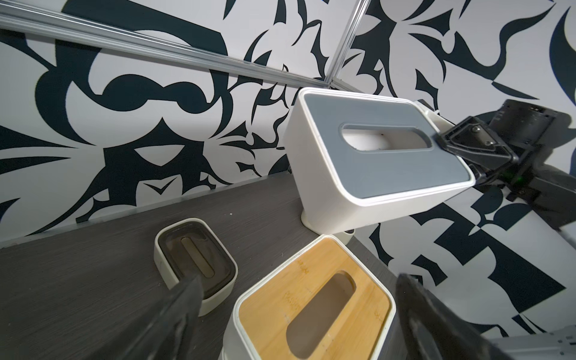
**Question:** Of the grey-lidded box @ (383, 162) and the dark lid @ (194, 259), which sits deeper in the scene?
**Answer:** the dark lid

**Question:** Depth-wise, point (321, 86) or point (335, 139): which comes first?
**Answer:** point (335, 139)

**Question:** Please verify whether the lens is less than 760 mm from point (81, 33). True or false?
**Answer:** true

**Question:** If I'm looking through this camera, how far away is point (211, 232)? (in millimetres)
**Answer:** 516 mm

**Question:** For point (148, 30) and point (211, 36), whose distance to the camera is larger?
**Answer:** point (211, 36)

**Question:** What's the camera's distance to point (299, 25)? (in millimetres)
**Answer:** 619 mm

